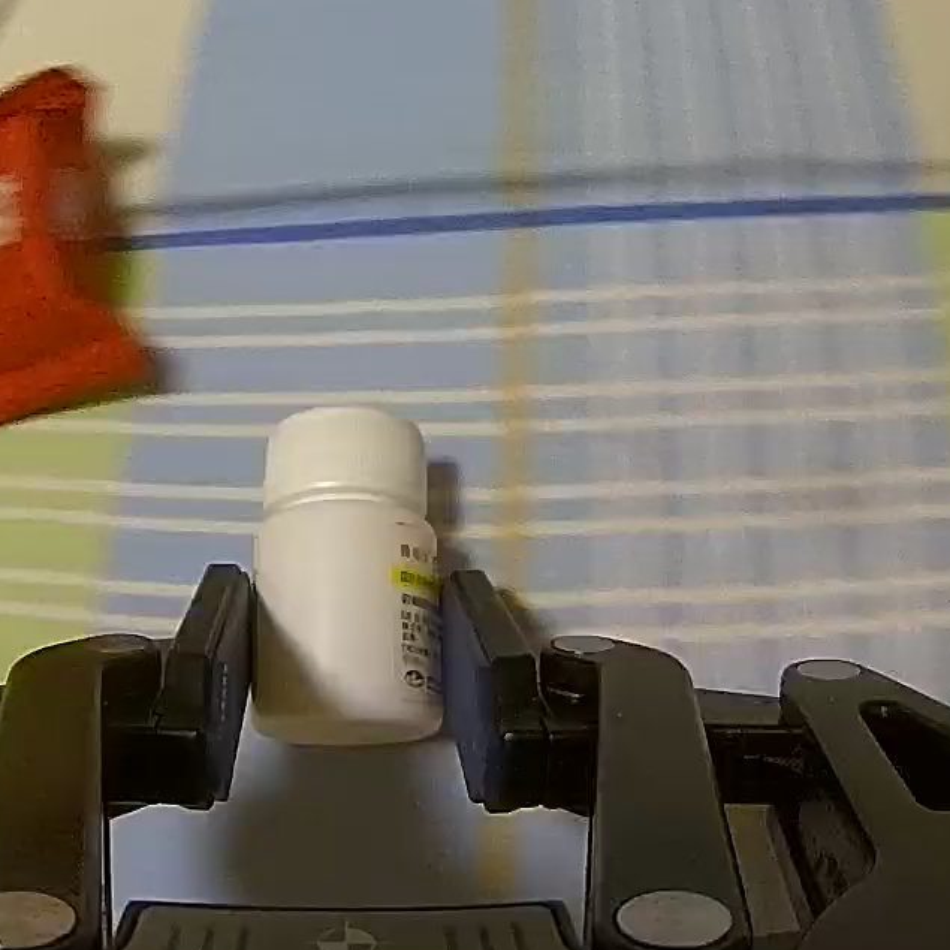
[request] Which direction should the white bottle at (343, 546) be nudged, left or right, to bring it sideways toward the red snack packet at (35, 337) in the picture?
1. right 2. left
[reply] 2. left
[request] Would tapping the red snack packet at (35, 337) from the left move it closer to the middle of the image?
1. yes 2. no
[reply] 1. yes
